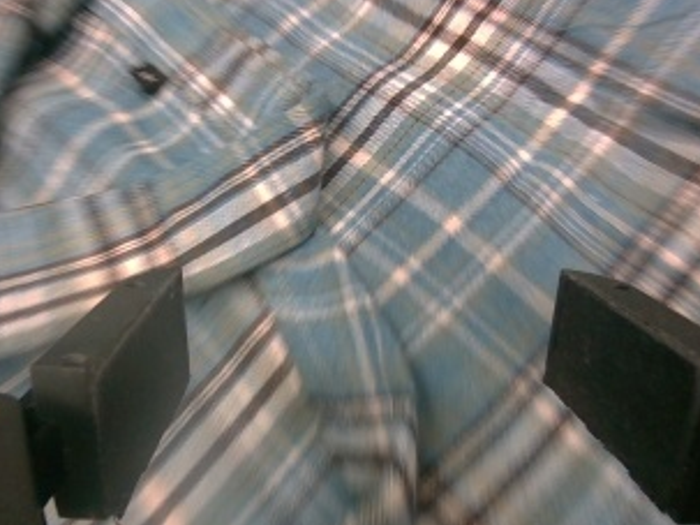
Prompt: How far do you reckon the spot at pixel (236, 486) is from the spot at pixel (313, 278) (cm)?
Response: Straight line: 5.8 cm.

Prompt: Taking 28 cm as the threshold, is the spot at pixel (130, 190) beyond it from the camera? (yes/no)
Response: No

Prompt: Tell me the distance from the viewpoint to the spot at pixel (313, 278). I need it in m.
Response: About 0.139 m from the camera.

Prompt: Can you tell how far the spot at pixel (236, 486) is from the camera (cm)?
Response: About 12.8 cm from the camera.

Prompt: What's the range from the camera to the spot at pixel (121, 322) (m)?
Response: Depth: 0.072 m.

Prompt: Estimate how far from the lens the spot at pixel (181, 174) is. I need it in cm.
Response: Maybe 15.2 cm.

